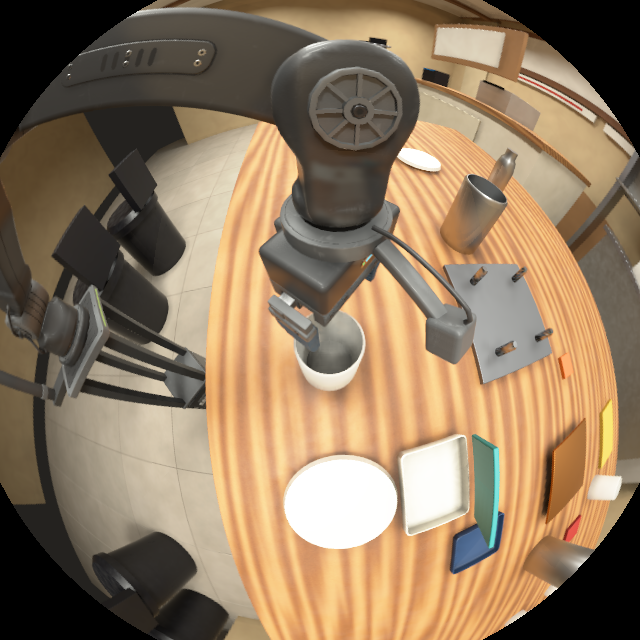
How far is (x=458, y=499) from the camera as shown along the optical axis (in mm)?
232

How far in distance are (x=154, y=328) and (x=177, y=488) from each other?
1.06 m

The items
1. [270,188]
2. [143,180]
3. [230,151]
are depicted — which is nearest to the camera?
[270,188]

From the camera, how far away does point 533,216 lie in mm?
525

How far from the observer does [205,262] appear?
4.730 ft

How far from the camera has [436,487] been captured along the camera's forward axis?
0.25 metres

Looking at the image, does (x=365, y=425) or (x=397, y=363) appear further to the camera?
(x=397, y=363)

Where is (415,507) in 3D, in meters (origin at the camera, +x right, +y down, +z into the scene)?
(0.159, 0.312, 0.238)

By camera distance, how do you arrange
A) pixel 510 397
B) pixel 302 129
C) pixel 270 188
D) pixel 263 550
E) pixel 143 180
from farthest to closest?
pixel 143 180
pixel 270 188
pixel 510 397
pixel 263 550
pixel 302 129

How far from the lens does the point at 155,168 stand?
2.58 meters

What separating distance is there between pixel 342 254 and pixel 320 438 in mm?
290

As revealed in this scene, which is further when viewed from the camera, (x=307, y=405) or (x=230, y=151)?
(x=230, y=151)

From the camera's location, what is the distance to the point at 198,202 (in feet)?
5.88

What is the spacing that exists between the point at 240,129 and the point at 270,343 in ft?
15.36

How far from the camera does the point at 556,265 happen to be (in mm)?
424

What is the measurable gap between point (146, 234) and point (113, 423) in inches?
56.38

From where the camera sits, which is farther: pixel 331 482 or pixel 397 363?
pixel 397 363

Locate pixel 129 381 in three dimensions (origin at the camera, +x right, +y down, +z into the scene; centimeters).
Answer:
(-138.6, 44.7, 109.6)

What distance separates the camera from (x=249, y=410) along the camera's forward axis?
1.053 feet

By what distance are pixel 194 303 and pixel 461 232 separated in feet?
4.91

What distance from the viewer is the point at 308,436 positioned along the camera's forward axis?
0.30 metres

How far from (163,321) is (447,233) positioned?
1.64m

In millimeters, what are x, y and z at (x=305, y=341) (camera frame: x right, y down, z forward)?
(-12, 18, 175)
